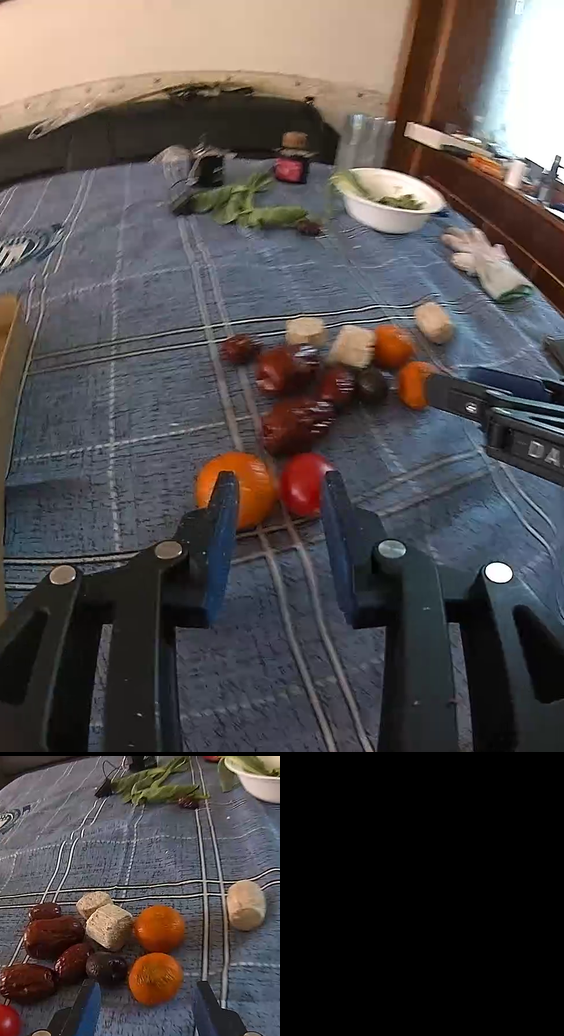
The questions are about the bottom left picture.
farther object (the beige roll seen at column 245, row 905 | the spot at pixel column 112, row 784) - The spot at pixel column 112, row 784.
sensor-to-spot at pixel column 135, row 988 distance - 5.7 inches.
range to the spot at pixel column 216, row 1011 - 3.5 inches.
